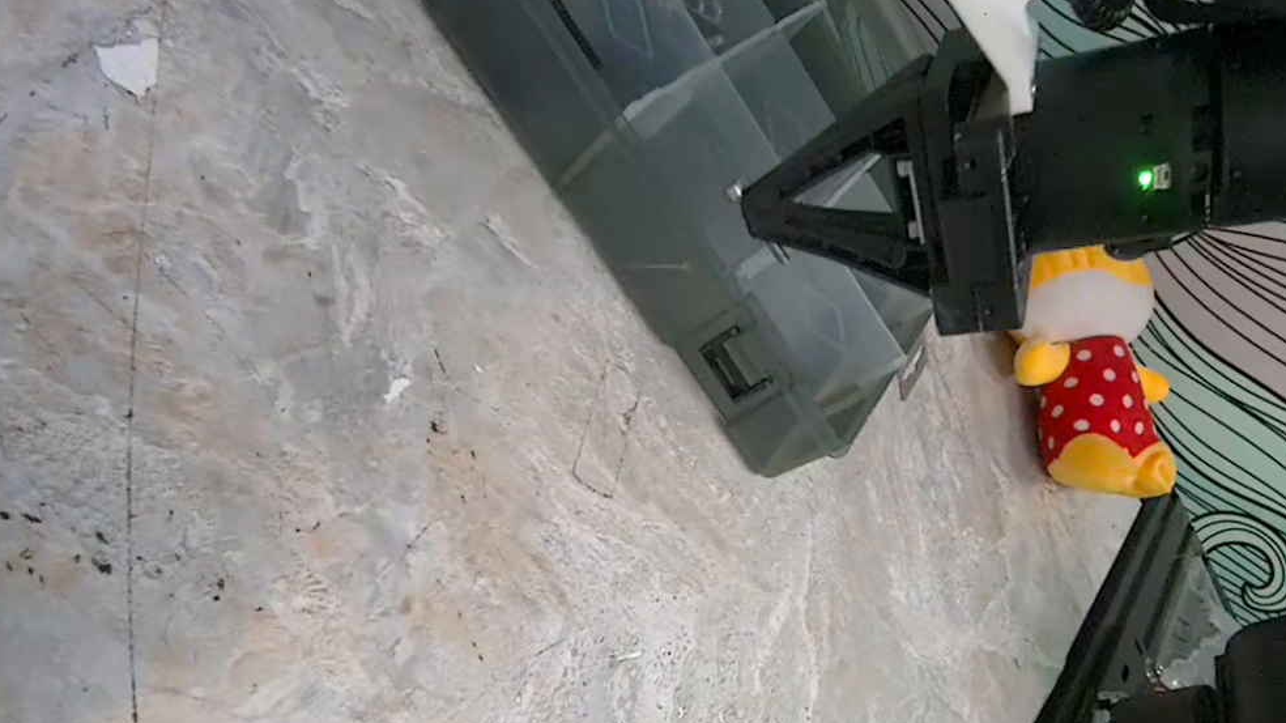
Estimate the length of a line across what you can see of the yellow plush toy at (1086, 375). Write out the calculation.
Actual span ≈ 8.3 cm
Edges: (1021, 383), (1147, 368)
Span in the image = sqrt((1147 - 1021)^2 + (383 - 368)^2) = 127 px
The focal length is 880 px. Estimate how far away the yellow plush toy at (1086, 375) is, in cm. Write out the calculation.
Depth = focal length * actual span / span in the image = 880 * 8.3 / 127 = 57.5 cm
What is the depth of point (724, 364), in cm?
37.1
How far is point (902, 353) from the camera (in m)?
0.395
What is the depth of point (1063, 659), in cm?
53.3
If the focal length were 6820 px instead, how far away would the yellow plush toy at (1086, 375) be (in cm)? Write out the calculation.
Depth = focal length * actual span / span in the image = 6820 * 8.3 / 127 = 445.7 cm
